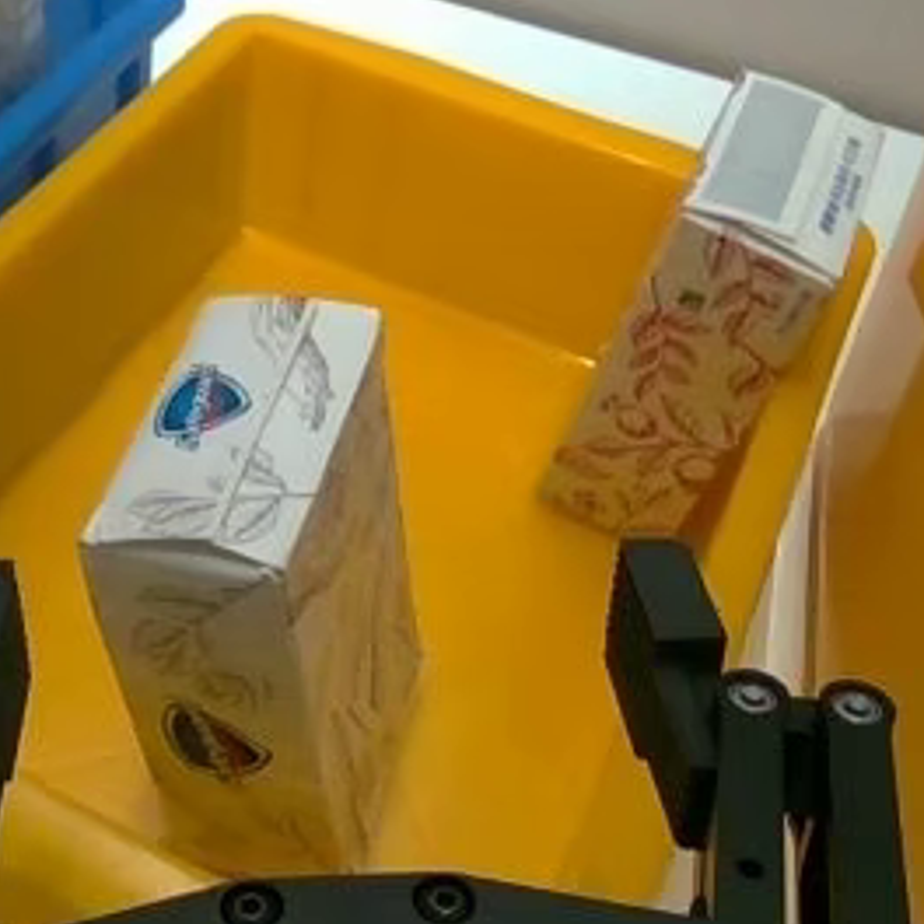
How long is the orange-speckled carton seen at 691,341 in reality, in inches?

4.4 inches.

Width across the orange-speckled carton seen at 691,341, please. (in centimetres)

3.4 centimetres.

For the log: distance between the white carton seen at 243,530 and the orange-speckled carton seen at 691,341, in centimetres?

13.5 centimetres.

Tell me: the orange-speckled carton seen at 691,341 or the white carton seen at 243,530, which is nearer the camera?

The white carton.

